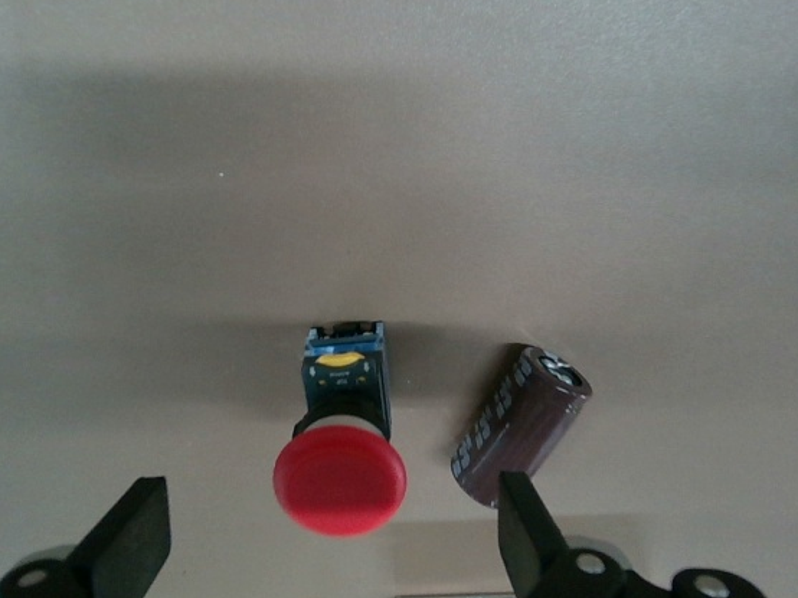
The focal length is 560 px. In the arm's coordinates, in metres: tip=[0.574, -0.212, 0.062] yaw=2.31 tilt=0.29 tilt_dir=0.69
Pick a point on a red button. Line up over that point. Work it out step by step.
Red button: pixel (340, 474)
Where the gripper would land: (336, 486)
Offset right in the image ≈ 0.002 m
Offset up in the image ≈ 0.008 m
Image right, in the arm's axes = (cos(yaw), sin(yaw)) = (cos(2.31), sin(2.31)) = (-0.674, 0.739)
Image up, in the arm's axes = (-sin(yaw), cos(yaw)) = (-0.739, -0.674)
Move = offset right * image right + offset up * image up = 0.002 * (-0.674, 0.739) + 0.008 * (-0.739, -0.674) = (-0.007, -0.004) m
Target = tip + move = (0.574, -0.212) + (-0.007, -0.004) = (0.567, -0.216) m
Distance to move = sqrt((-0.007)^2 + (-0.004)^2) = 0.008 m
Lined up before the move (within 0.02 m)? 0.008 < 0.02, so yes
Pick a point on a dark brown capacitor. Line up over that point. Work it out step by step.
Dark brown capacitor: pixel (542, 392)
Where the gripper would land: (336, 486)
Offset right in the image ≈ 0.073 m
Offset up in the image ≈ 0.001 m
Image right, in the arm's axes = (cos(yaw), sin(yaw)) = (cos(2.31), sin(2.31)) = (-0.674, 0.739)
Image up, in the arm's axes = (-sin(yaw), cos(yaw)) = (-0.739, -0.674)
Move = offset right * image right + offset up * image up = 0.073 * (-0.674, 0.739) + 0.001 * (-0.739, -0.674) = (-0.050, 0.053) m
Target = tip + move = (0.574, -0.212) + (-0.050, 0.053) = (0.524, -0.159) m
Distance to move = sqrt((-0.050)^2 + 0.053^2) = 0.073 m
Lined up before the move (within 0.02 m)? 0.073 >= 0.02, so no
